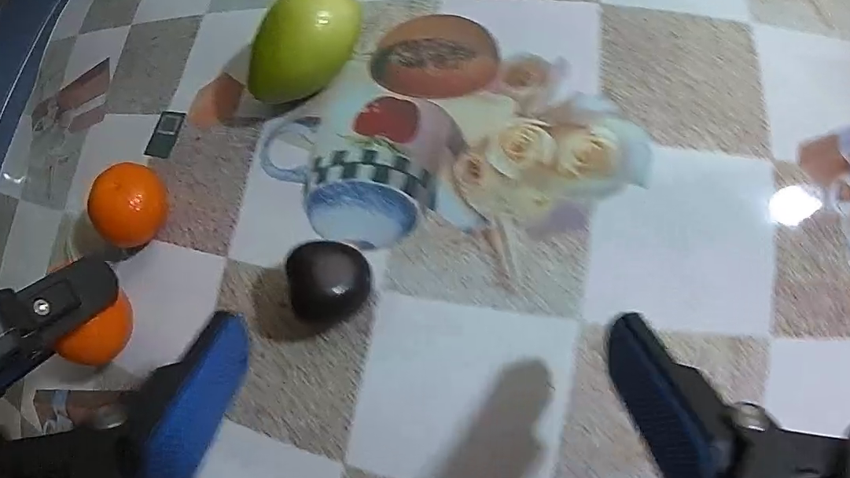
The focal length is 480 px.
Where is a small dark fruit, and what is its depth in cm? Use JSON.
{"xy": [328, 278], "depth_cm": 14.5}
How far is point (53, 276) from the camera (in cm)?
11.8
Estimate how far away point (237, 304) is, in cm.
17.3
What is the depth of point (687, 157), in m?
0.149
